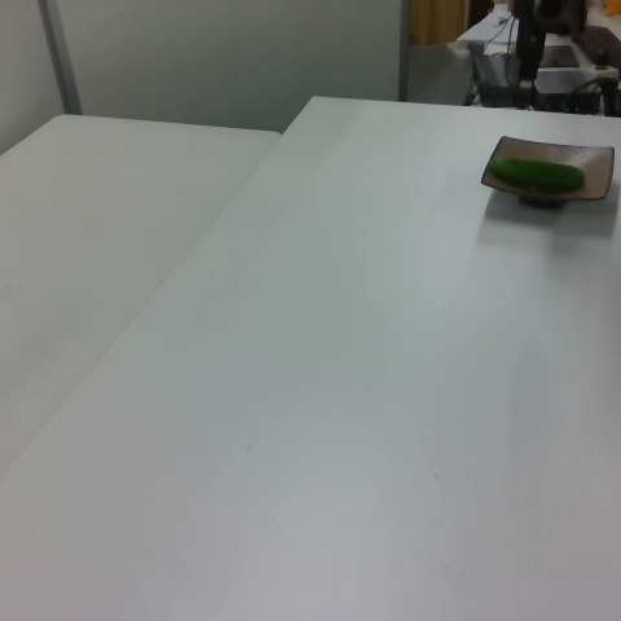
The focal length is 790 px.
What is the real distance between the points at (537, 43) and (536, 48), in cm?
0.7
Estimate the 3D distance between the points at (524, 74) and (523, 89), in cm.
3.6
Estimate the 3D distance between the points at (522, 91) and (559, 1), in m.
0.13
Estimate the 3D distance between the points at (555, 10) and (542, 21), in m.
0.02
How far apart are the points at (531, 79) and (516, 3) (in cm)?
11.2
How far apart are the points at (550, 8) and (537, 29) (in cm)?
3.2
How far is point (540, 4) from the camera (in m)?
1.14
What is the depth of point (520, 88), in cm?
120.0
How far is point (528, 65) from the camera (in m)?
1.27
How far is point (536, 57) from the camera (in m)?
1.15
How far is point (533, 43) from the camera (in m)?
1.14
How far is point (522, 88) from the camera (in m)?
1.20
